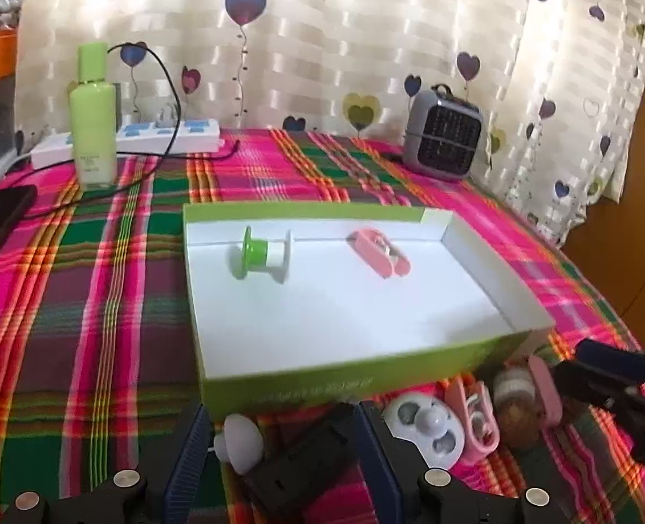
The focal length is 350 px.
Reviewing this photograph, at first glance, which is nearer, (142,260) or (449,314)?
(142,260)

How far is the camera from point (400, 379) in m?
0.17

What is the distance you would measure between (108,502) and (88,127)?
32.2cm

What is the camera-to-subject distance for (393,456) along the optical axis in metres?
0.08

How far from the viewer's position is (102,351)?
15.8cm

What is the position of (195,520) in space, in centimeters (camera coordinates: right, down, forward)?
(-4.8, 10.1, 10.5)

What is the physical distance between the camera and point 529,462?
0.514ft

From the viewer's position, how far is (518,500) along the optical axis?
6.2 cm

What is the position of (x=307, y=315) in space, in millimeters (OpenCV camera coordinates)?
(-9, 33, 212)

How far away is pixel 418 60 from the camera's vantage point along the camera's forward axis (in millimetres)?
569

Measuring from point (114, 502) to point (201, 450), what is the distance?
0.04 m

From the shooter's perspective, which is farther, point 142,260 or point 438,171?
point 438,171

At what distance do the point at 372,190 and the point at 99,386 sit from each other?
339 mm

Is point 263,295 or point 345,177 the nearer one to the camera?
point 263,295

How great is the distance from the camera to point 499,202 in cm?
52.1

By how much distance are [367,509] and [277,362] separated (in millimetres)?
89

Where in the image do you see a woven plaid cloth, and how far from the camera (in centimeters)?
[64, 344], 15.3 centimeters

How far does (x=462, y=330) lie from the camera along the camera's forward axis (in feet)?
0.77
